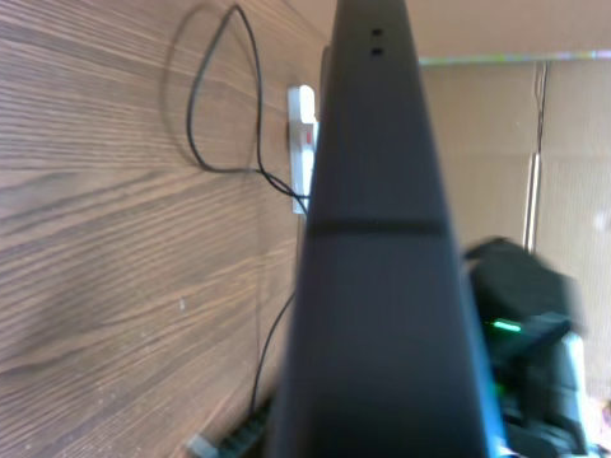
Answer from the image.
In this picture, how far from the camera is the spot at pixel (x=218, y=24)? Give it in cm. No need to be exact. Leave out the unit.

48

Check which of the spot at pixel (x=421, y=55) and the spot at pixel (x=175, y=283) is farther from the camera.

spot at pixel (x=421, y=55)

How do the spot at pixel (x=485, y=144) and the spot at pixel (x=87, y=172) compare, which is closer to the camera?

spot at pixel (x=87, y=172)

